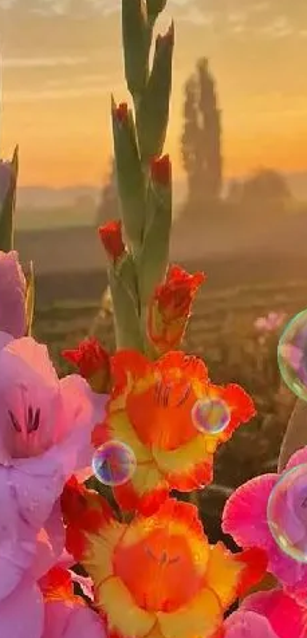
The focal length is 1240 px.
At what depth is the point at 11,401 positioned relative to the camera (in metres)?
0.50

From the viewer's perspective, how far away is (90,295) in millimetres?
2767

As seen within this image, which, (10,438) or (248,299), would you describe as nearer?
(10,438)

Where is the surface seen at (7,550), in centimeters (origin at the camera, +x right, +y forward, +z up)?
(-5, 46, -9)

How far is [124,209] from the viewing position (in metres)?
0.51

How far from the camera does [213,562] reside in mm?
487

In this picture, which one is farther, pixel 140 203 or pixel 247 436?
pixel 247 436

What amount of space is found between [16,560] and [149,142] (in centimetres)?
18

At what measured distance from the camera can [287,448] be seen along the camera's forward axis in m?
0.55

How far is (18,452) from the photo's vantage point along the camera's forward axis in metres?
0.51

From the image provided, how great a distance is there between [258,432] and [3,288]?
1.48 meters

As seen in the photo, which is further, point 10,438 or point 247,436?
point 247,436

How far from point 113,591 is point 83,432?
6 centimetres

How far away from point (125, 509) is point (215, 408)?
0.18ft

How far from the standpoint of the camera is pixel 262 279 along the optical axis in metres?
3.82

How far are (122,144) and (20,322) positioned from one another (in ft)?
0.32

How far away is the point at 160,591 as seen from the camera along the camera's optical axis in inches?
19.0

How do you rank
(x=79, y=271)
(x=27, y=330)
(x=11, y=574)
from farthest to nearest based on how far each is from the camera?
(x=79, y=271) → (x=27, y=330) → (x=11, y=574)

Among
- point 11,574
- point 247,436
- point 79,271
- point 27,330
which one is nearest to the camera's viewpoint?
point 11,574

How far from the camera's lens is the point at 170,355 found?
1.58 ft

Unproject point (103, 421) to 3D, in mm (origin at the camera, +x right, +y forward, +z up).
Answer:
(-20, 487, -40)

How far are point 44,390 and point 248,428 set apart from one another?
5.00 ft

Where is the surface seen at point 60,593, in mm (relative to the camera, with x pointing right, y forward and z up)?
(-38, 503, -112)
